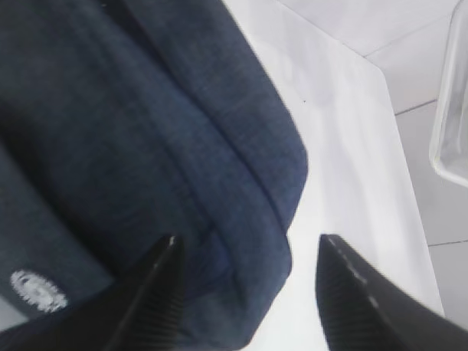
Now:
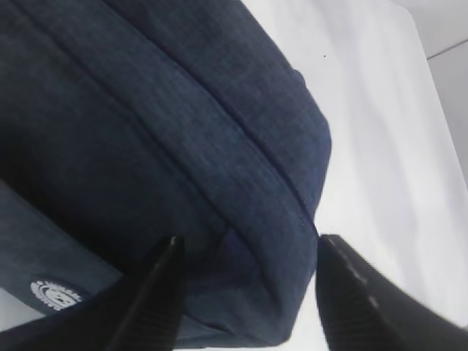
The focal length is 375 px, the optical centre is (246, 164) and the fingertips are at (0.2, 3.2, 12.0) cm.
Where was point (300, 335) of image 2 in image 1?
[259, 341]
